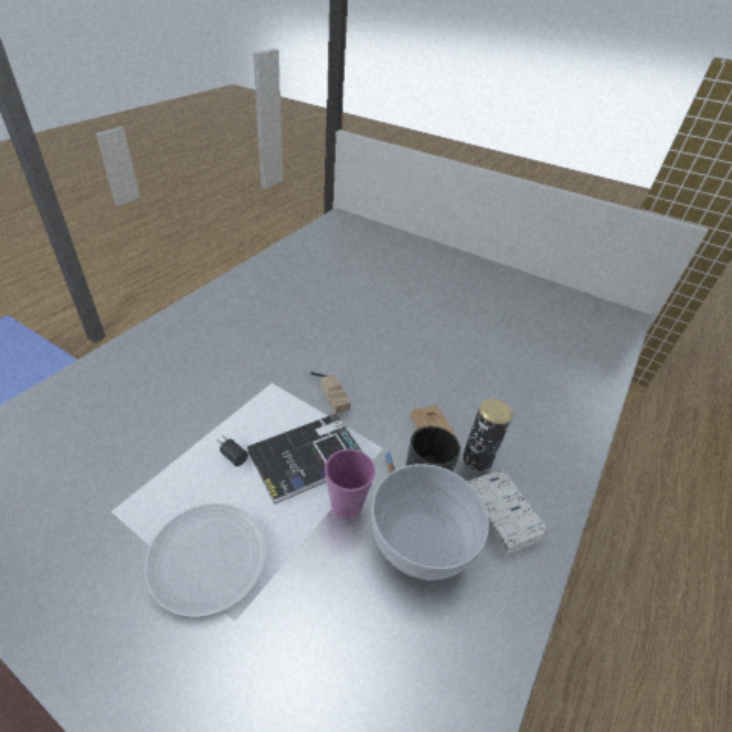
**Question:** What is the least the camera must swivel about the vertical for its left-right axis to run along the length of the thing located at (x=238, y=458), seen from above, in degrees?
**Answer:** 41

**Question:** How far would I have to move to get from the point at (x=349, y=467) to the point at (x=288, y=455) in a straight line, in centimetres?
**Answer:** 12

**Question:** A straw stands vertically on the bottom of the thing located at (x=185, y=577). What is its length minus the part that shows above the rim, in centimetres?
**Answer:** 1

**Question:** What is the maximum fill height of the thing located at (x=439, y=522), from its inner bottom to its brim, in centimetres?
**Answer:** 8

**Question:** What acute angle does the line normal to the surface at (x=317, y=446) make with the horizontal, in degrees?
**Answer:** 90

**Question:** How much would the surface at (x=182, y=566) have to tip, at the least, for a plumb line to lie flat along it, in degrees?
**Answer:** 90

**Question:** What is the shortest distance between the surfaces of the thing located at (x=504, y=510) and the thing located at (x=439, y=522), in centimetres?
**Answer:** 4

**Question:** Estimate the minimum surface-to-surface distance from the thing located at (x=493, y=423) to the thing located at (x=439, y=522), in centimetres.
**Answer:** 9

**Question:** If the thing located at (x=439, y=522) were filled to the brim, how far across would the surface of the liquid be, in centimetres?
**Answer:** 16

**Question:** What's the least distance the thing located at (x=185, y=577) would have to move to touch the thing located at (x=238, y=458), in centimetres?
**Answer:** 7

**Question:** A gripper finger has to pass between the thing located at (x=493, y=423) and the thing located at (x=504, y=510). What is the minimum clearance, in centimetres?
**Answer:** 2

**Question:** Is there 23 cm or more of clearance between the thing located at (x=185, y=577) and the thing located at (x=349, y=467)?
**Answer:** no

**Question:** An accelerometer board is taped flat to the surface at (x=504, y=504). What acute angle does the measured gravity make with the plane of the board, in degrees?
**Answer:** 90

